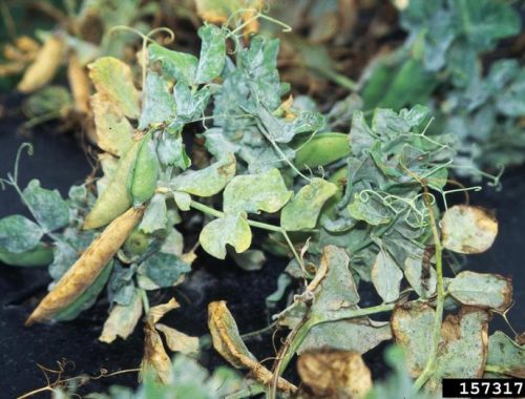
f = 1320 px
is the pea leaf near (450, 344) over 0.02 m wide yes
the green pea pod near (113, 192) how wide Probably around 0.013 m.
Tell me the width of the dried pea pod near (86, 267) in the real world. 0.012 m or so.
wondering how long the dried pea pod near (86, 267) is My estimate is 0.073 m.
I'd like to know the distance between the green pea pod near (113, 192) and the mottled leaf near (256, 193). Straight line: 0.067 m.
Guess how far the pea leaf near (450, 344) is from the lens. The depth is 0.563 m.
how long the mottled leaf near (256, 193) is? Around 0.031 m long.
